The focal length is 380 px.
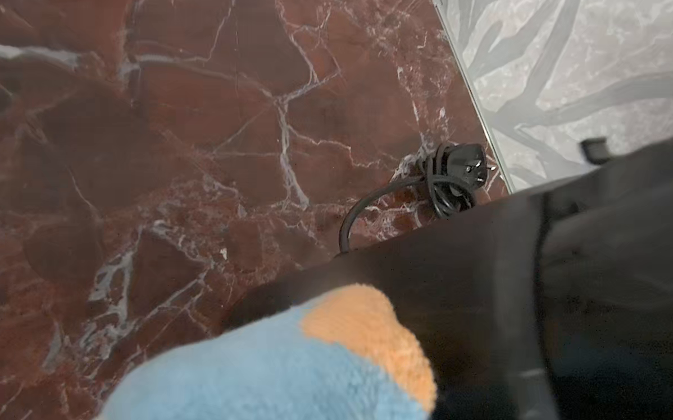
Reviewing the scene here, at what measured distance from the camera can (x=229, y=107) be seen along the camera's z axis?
27.2 cm

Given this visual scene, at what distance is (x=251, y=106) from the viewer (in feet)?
0.926

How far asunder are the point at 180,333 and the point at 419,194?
0.234 m

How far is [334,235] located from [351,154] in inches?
2.83

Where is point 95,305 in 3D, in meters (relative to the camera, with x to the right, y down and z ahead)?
(-0.124, 0.047, 0.195)

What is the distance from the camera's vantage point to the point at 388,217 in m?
0.325

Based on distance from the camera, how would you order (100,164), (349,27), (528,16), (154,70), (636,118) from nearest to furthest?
1. (100,164)
2. (154,70)
3. (349,27)
4. (636,118)
5. (528,16)

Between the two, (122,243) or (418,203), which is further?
(418,203)

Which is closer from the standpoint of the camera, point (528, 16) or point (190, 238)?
point (190, 238)

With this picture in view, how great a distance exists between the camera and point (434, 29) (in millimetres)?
453

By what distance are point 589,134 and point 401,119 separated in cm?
25.3

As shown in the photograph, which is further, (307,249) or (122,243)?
(307,249)

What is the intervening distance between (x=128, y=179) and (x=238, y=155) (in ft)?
0.230

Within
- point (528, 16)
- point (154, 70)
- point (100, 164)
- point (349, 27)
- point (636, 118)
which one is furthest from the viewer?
point (528, 16)

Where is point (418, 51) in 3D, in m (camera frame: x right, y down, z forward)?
(0.090, -0.161, 0.422)

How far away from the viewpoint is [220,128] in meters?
0.264

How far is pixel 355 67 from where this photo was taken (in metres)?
0.358

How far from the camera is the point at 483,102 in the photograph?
545 mm

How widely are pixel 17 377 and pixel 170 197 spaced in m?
0.109

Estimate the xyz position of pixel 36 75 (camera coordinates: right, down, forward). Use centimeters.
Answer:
(-16.2, -6.8, 21.3)

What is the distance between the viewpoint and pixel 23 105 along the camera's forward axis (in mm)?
206

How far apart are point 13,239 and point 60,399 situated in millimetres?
76

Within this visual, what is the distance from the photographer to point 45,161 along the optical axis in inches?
7.99
